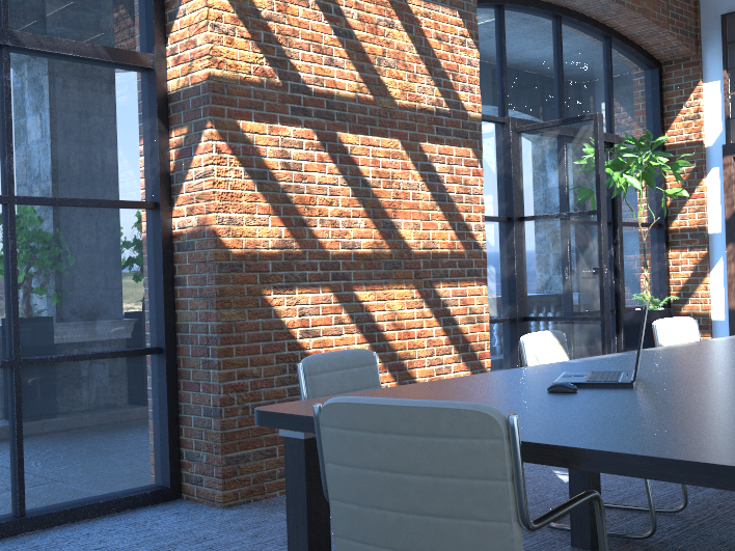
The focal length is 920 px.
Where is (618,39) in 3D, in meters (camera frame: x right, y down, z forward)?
(2.41, -2.27, 8.96)

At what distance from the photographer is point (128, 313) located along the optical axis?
5.13 meters

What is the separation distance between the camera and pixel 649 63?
31.0 feet

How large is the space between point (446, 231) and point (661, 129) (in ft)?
13.6

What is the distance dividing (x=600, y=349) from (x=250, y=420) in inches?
129

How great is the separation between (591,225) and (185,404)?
3.66m

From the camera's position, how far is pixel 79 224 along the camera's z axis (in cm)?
493

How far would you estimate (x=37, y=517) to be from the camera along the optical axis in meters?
4.61

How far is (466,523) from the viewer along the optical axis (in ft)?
6.88

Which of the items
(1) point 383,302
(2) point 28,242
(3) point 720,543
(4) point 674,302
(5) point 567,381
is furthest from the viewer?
(4) point 674,302

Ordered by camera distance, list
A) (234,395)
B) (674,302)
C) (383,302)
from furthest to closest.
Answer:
(674,302) → (383,302) → (234,395)

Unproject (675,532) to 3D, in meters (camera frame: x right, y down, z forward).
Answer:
(1.42, 1.19, 4.29)

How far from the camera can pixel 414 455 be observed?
7.00 feet

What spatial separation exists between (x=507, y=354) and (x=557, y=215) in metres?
1.21

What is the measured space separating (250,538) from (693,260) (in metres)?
6.46

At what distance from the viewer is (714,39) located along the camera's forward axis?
9.25m

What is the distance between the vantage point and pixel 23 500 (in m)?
4.61

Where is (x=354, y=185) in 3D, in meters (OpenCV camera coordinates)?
(-0.08, -0.57, 5.76)

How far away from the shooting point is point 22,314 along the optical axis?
4.68 meters

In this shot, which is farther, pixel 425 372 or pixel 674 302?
pixel 674 302

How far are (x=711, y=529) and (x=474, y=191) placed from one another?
3.04 metres

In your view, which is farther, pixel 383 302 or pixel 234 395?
pixel 383 302

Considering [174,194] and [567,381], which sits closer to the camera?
[567,381]
